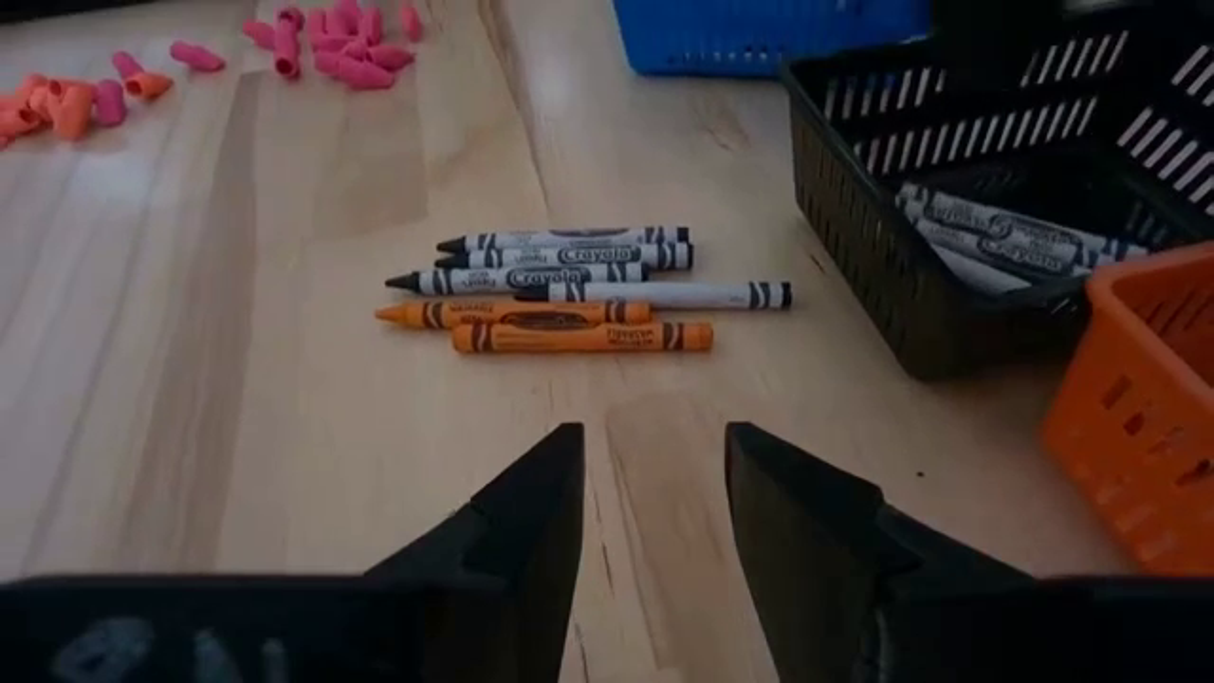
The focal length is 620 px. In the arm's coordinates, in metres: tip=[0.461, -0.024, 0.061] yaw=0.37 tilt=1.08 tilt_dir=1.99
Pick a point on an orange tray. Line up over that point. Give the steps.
Orange tray: at (1127, 435)
Where the gripper would land: (673, 581)
Error right in the image ≈ 0.102 m
Error up in the image ≈ 0.017 m
Image right, in the arm's axes = (cos(yaw), sin(yaw)) = (cos(0.37), sin(0.37)) = (0.932, 0.362)
Image up, in the arm's axes = (-sin(yaw), cos(yaw)) = (-0.362, 0.932)
Move = error right * image right + error up * image up = 0.102 * (0.932, 0.362) + 0.017 * (-0.362, 0.932) = (0.089, 0.053) m
Goal = tip + move = (0.461, -0.024) + (0.089, 0.053) = (0.550, 0.029) m
Length of the move = sqrt(0.089^2 + 0.053^2) = 0.104 m
Lined up already (within 0.02 m)? 0.104 >= 0.02, so no
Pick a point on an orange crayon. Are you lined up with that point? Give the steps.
Orange crayon: at (478, 338)
Where the gripper would land: (673, 581)
Error right in the image ≈ -0.057 m
Error up in the image ≈ 0.074 m
Image right, in the arm's axes = (cos(yaw), sin(yaw)) = (cos(0.37), sin(0.37)) = (0.932, 0.362)
Image up, in the arm's axes = (-sin(yaw), cos(yaw)) = (-0.362, 0.932)
Move = error right * image right + error up * image up = -0.057 * (0.932, 0.362) + 0.074 * (-0.362, 0.932) = (-0.080, 0.048) m
Goal = tip + move = (0.461, -0.024) + (-0.080, 0.048) = (0.381, 0.024) m
Length of the move = sqrt((-0.080)^2 + 0.048^2) = 0.093 m
Lined up (within 0.02 m)? 0.093 >= 0.02, so no
